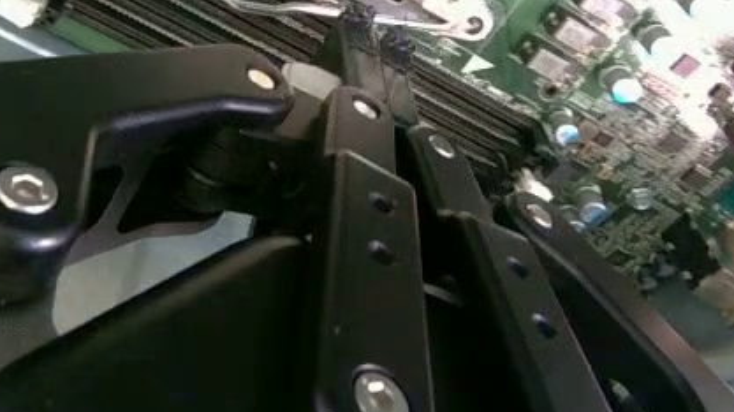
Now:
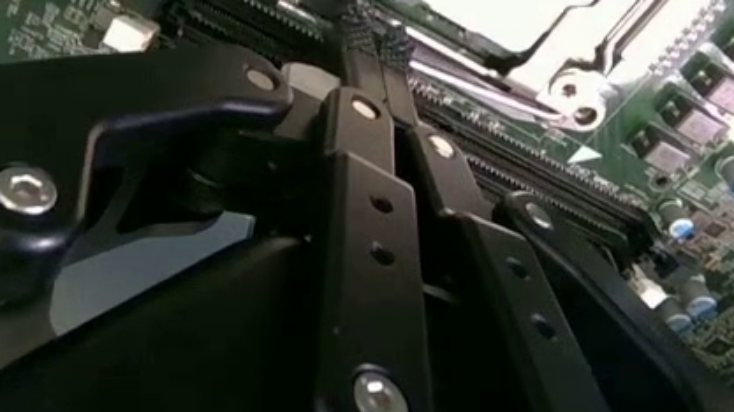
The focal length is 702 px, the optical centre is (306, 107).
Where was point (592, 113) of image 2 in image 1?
[479, 23]
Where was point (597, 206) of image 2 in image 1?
[491, 114]
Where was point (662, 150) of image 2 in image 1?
[543, 57]
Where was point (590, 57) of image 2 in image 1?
out of view
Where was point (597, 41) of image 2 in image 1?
out of view
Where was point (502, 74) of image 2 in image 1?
out of view
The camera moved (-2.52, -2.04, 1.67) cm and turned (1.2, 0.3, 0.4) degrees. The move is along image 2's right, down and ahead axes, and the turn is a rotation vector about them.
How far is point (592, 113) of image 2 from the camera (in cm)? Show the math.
Match in image 1: (479, 23)
Lens distortion: small
Without the rotation = (479, 23) rotated by (-1.2, -0.3, -0.4) degrees = (474, 37)
Parallax in x = 474 - 592 = -118 px
Pixels from centre = 474 - 306 = 168 px
Depth = (focal length * move right - pixels from centre * move ahead) / parallax = (702 * (-2.52) - 168 * 1.67) / (-118) = (-1769.04 - 280.56) / (-118) = -2049.6 / (-118) = 17.4 cm
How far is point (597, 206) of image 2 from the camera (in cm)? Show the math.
Match in image 1: (491, 114)
Lens distortion: small
Without the rotation = (491, 114) rotated by (-1.2, -0.3, -0.4) degrees = (487, 127)
Parallax in x = 487 - 597 = -110 px
Pixels from centre = 487 - 306 = 181 px
Depth = (focal length * move right - pixels from centre * move ahead) / parallax = (702 * (-2.52) - 181 * 1.67) / (-110) = (-1769.04 - 302.27) / (-110) = -2071.31 / (-110) = 18.8 cm
